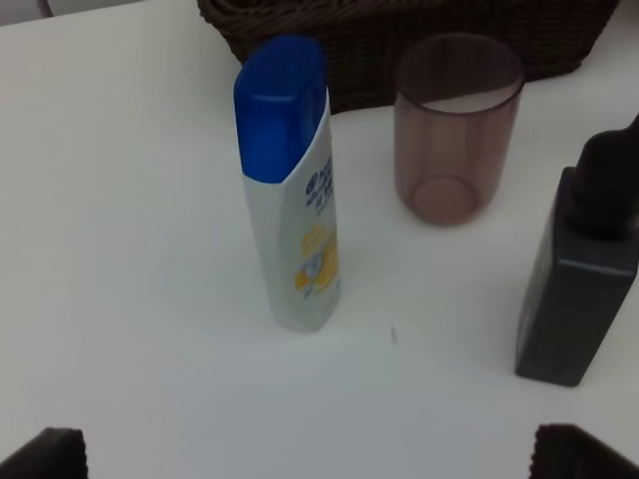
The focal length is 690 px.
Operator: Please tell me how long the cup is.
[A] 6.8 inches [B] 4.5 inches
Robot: [B]
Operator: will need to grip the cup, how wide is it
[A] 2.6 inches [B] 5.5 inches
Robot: [A]
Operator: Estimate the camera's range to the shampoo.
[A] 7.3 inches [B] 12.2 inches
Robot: [B]
